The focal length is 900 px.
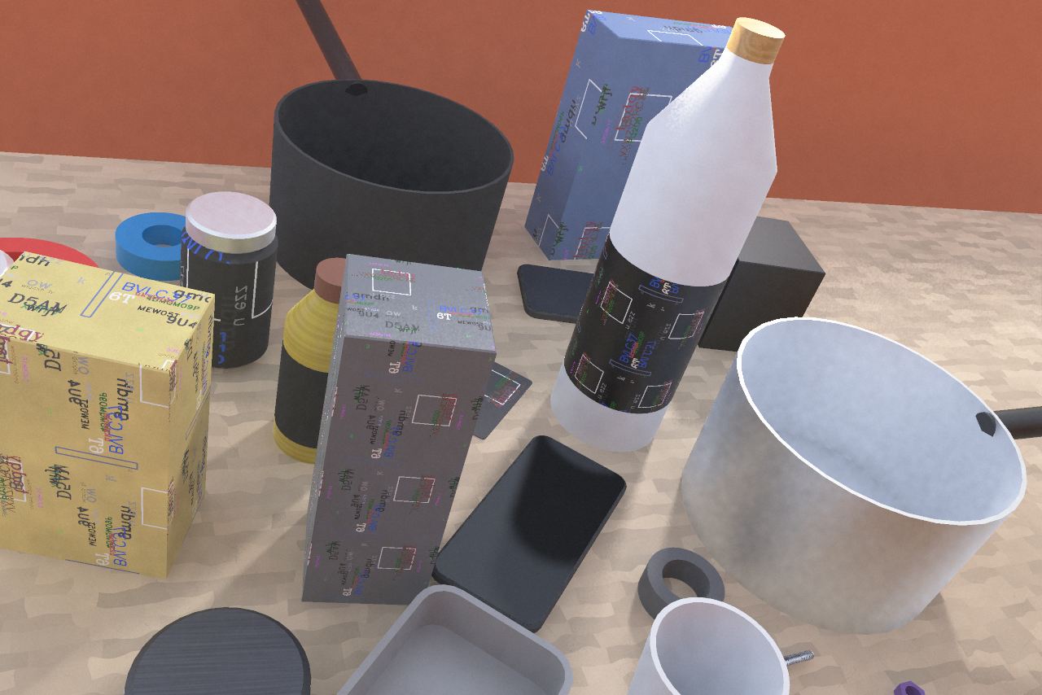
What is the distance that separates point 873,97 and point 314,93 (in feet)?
2.78

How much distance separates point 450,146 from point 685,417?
0.34 metres

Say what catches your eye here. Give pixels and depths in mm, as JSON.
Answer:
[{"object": "phone", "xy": [531, 531], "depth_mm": 584}]

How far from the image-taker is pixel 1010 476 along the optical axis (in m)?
0.60

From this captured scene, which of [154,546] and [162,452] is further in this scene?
[154,546]

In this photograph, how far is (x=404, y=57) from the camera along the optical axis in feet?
3.32

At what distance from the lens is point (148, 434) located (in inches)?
17.08

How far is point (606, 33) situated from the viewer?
755 millimetres

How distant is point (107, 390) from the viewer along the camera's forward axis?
418mm

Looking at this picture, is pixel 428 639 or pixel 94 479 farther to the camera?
pixel 428 639

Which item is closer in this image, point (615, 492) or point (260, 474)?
point (260, 474)

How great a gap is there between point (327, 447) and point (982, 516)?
1.472ft

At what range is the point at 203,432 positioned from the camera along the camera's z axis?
1.668 ft

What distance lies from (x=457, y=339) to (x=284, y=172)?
0.36m

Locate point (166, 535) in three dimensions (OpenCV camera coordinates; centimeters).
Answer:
(-18.9, 10.0, 47.8)

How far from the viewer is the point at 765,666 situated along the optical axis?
44.3cm

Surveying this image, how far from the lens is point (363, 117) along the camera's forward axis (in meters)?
0.83

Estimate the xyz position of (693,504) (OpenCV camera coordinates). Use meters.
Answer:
(0.122, 0.111, 0.636)
